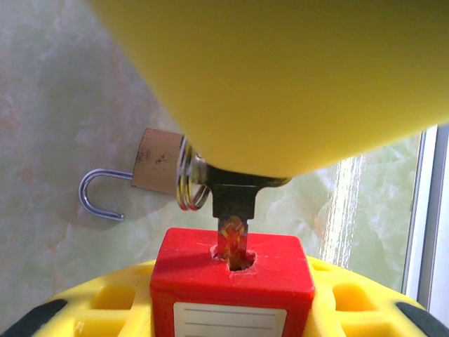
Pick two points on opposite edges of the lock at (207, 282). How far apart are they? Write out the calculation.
Actual size ~ 3.8 cm
Endpoints: (150, 282), (313, 282)
Size in the image = 313 - 150 = 163 px
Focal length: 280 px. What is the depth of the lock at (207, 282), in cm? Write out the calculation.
Distance from the camera = focal length * actual size / size in the image = 280 * 3.8 / 163 = 6.5 cm
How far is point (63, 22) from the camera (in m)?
0.254
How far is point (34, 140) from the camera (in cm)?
23.2
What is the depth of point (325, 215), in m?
0.218
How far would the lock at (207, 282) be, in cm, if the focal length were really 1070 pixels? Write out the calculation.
Distance from the camera = focal length * actual size / size in the image = 1070 * 3.8 / 163 = 24.9 cm
